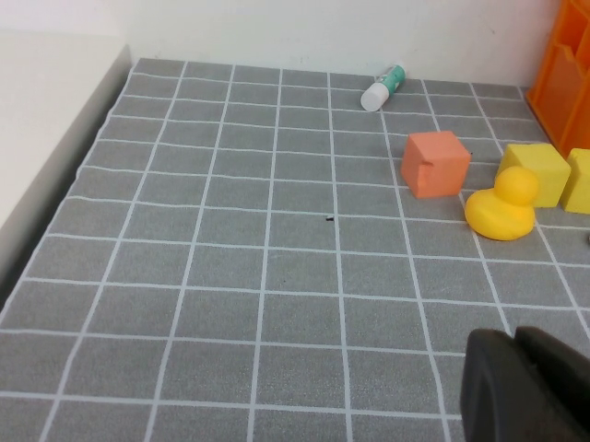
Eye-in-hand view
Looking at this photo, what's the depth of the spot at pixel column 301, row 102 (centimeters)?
58.3 centimeters

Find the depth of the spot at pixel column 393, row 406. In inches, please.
12.4 inches

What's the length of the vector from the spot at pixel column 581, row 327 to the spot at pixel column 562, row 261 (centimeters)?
6.5 centimeters

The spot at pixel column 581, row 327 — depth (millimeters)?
367 millimeters

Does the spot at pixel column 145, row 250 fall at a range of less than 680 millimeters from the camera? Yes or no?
Yes

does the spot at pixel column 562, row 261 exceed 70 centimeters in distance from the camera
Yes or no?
No

